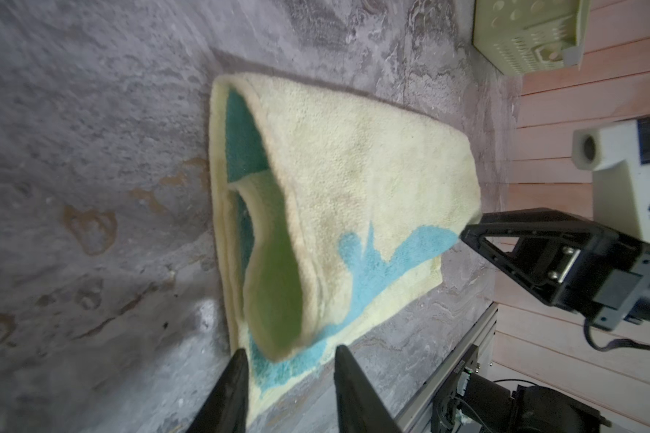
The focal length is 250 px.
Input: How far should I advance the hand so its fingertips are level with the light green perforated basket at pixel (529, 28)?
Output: 237 mm more.
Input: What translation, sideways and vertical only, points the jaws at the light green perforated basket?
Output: Slide 243 mm right and 138 mm up.
